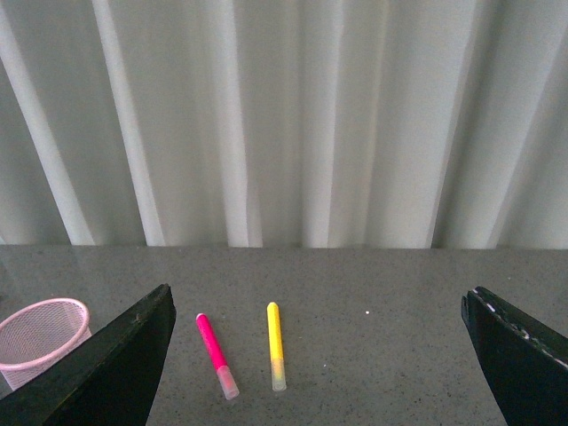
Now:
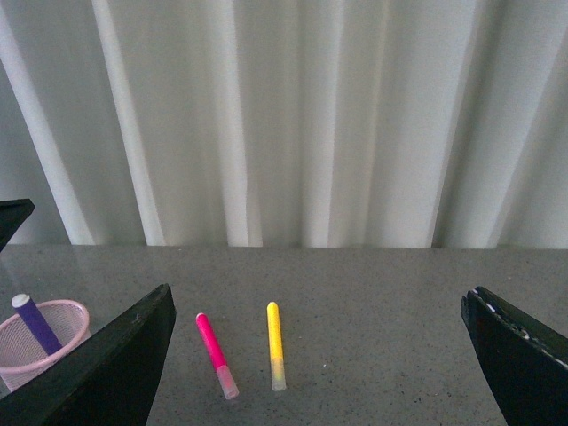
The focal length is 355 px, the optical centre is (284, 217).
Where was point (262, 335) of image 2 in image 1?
[262, 335]
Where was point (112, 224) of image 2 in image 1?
[112, 225]
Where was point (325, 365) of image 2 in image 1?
[325, 365]
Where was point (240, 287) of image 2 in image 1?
[240, 287]
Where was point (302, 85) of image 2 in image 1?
[302, 86]
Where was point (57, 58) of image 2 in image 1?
[57, 58]
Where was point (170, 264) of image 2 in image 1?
[170, 265]
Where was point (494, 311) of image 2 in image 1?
on the gripper
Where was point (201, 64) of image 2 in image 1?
[202, 65]
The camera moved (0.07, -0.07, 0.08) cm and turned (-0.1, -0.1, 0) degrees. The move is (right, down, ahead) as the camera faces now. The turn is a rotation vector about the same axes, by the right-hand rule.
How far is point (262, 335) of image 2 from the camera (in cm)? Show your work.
In image 1: (262, 335)
Lens distortion: small
With the camera's turn undone = (262, 335) rotated by (0.1, 0.1, 0) degrees = (263, 334)
Shift in x = 263 - 262 = 1 px, too small to triangulate
Estimated depth: about 46.5 cm
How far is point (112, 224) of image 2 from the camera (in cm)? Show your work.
In image 1: (112, 225)
Lens distortion: small
With the camera's turn undone = (112, 225) rotated by (0.1, 0.1, 0) degrees = (113, 224)
Shift in x = 113 - 112 = 1 px, too small to triangulate
Estimated depth: about 67.7 cm
